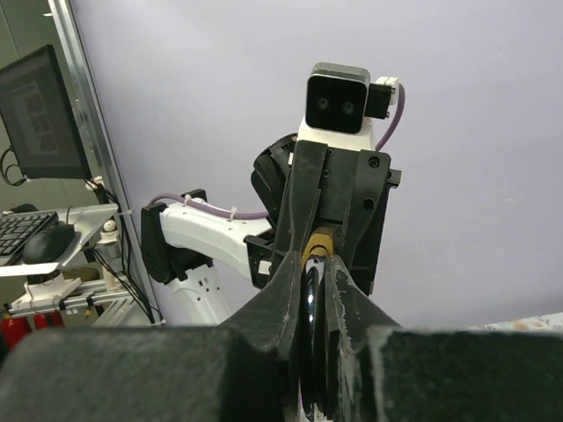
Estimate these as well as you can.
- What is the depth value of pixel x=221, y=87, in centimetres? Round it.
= 76
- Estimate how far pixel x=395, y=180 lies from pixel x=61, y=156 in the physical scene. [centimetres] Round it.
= 64
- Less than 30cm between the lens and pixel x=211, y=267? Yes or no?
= No
